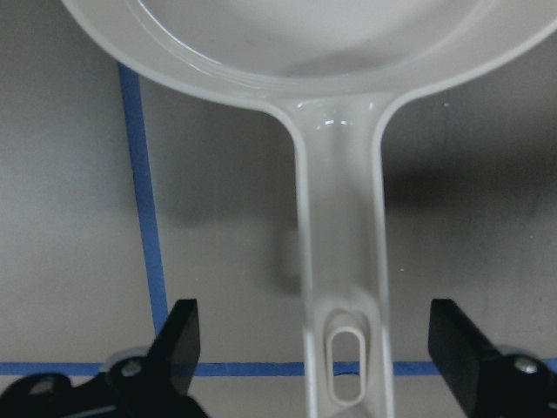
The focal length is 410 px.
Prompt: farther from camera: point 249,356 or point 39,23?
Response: point 249,356

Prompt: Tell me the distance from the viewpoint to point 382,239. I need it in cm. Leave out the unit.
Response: 16.7

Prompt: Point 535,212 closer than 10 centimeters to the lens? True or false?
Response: False

